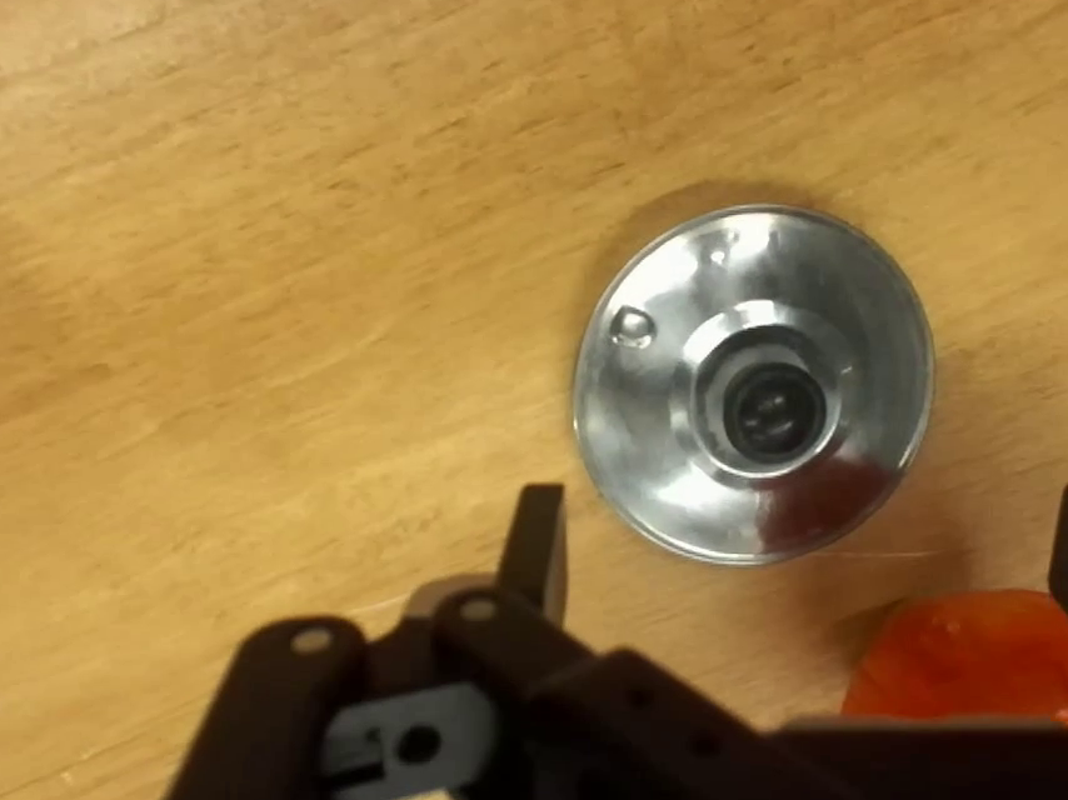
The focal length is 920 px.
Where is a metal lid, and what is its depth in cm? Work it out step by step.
Pixel: (753, 381)
Edges: (714, 561), (793, 207)
Span in pixels = sqrt((793 - 714)**2 + (561 - 207)**2) = 363 px
Real span ~ 9.2 cm
Depth = focal length * real span / span in pixels = 920 * 9.2 / 363 = 23.3 cm
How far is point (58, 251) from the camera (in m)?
0.210
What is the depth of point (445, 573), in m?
0.240
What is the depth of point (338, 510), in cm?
23.3
